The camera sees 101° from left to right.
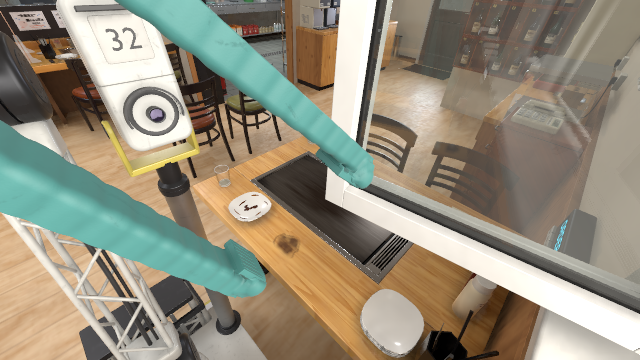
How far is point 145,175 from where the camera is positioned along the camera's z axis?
7.902 ft

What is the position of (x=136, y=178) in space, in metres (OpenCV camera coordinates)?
(-1.651, -0.014, 2.370)

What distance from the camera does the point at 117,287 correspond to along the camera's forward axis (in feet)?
1.80

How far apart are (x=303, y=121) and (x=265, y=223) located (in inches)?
37.79

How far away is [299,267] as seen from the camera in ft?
3.06

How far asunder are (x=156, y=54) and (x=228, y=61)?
1.141 feet

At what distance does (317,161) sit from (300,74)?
3339 millimetres

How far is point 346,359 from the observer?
1343 millimetres

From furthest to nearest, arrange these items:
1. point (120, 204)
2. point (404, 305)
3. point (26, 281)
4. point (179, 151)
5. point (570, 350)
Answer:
point (26, 281), point (404, 305), point (179, 151), point (570, 350), point (120, 204)

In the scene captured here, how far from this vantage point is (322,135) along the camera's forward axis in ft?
0.62

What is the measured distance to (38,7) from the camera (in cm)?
276.8

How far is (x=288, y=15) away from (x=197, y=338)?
4.17 m

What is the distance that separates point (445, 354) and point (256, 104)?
2458 millimetres

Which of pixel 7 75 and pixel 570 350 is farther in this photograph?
pixel 570 350

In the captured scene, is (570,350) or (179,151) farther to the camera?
(179,151)

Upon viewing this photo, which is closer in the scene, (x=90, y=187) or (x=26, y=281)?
(x=90, y=187)

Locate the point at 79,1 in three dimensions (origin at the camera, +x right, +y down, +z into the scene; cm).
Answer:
(-29.0, -21.5, 31.7)

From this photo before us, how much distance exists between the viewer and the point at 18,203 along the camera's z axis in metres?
0.11

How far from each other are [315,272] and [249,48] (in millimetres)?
879

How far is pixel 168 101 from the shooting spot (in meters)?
0.42

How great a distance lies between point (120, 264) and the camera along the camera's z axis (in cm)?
50.6

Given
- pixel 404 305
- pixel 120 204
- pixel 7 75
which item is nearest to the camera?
pixel 120 204

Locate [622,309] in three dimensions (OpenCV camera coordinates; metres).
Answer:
(0.381, 0.163, 0.332)
